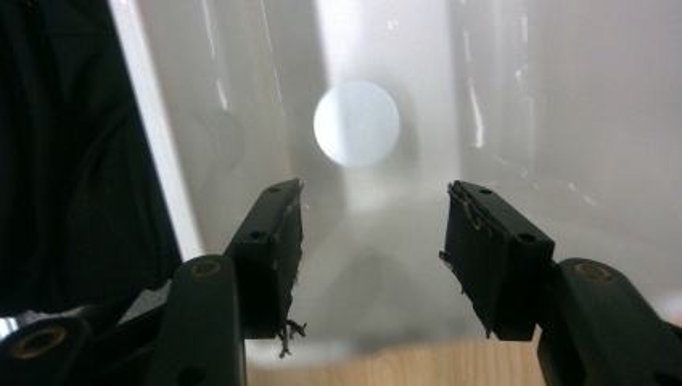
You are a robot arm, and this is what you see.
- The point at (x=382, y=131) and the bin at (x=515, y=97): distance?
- Approx. 0.084 metres
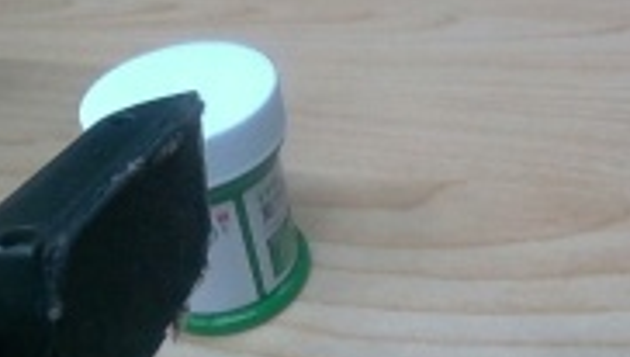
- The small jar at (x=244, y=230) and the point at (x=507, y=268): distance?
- Approx. 0.064 metres
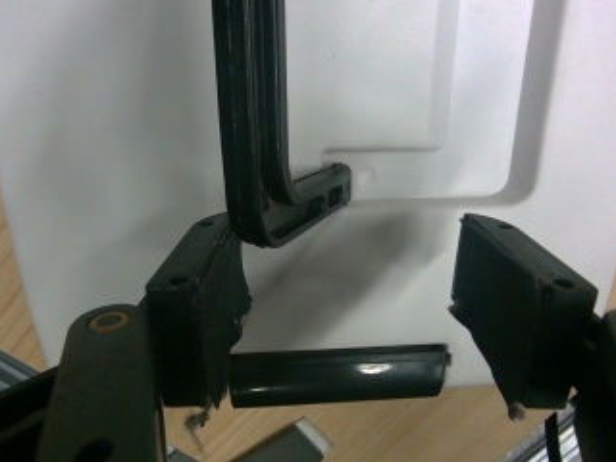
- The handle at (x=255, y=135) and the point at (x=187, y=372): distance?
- Approx. 0.042 metres
